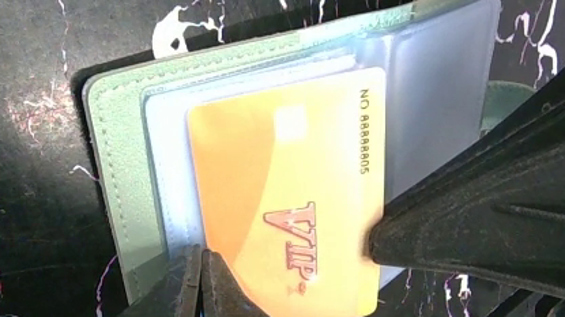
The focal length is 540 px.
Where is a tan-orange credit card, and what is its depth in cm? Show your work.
Position in the image: (287, 158)
Opposite edges: (204, 224), (383, 194)
Size in the image = sqrt((383 - 204)**2 + (224 - 194)**2) = 181 px
Physical size ~ 5.3 cm
Depth = focal length * physical size / size in the image = 540 * 5.3 / 181 = 15.8 cm
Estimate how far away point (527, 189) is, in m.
0.140
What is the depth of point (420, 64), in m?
0.175
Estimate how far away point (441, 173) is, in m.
0.154
